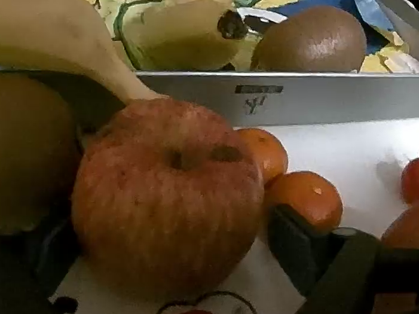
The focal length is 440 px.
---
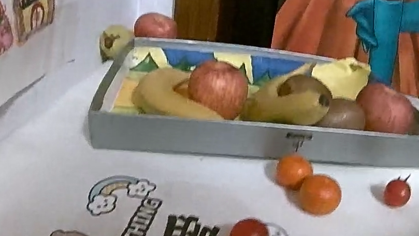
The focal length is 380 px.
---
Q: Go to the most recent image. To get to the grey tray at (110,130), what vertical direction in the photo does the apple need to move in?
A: Down.
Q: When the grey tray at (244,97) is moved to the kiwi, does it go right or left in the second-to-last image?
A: Right.
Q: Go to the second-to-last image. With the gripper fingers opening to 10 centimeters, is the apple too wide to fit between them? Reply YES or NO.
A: NO.
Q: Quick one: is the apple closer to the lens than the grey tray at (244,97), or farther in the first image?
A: Closer.
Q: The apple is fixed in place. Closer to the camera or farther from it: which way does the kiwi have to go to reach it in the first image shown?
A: Closer.
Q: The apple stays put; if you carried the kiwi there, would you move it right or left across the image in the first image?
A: Left.
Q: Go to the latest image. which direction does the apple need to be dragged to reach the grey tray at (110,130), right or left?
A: Left.
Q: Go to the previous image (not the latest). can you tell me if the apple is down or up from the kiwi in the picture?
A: Down.
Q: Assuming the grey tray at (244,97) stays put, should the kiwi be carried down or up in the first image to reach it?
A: Down.
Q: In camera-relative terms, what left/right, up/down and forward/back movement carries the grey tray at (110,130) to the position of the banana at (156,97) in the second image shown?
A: Right 4 centimeters, then up 4 centimeters, then forward 4 centimeters.
